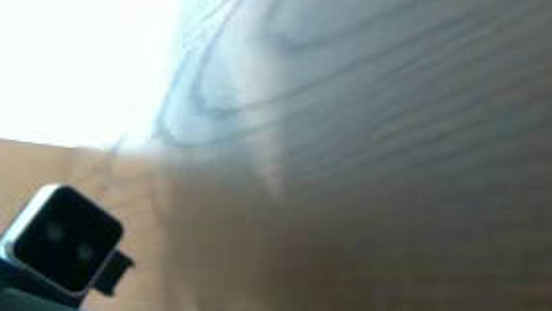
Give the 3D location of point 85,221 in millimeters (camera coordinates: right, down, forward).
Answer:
(-91, 32, 326)

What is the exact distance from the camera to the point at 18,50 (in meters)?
0.664

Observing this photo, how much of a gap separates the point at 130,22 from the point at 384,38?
43.1 cm

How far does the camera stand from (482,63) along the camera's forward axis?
168 mm

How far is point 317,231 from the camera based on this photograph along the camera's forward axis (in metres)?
0.246

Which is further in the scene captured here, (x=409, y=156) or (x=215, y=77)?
(x=215, y=77)

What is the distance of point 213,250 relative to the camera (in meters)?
0.352

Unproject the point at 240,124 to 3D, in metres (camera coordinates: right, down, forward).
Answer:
(-0.017, -0.016, 0.338)

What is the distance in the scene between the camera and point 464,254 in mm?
166

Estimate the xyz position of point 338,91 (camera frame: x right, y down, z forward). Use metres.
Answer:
(0.025, -0.024, 0.243)

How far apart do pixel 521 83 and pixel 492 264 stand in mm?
46

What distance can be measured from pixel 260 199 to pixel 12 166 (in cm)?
72.6

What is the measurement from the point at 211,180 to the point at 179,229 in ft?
0.202

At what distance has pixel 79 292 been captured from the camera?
12.66 inches

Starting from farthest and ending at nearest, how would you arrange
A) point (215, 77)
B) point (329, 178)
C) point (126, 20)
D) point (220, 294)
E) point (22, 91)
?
1. point (22, 91)
2. point (126, 20)
3. point (215, 77)
4. point (220, 294)
5. point (329, 178)

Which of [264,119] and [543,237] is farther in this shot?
[264,119]

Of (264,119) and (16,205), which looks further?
(16,205)

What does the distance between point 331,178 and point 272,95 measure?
0.248 feet

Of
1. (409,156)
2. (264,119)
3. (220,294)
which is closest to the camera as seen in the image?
(409,156)

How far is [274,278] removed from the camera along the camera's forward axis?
27.7 centimetres

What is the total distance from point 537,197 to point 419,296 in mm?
52

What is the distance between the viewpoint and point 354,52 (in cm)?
23.5

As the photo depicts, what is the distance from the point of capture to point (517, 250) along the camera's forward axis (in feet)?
0.487
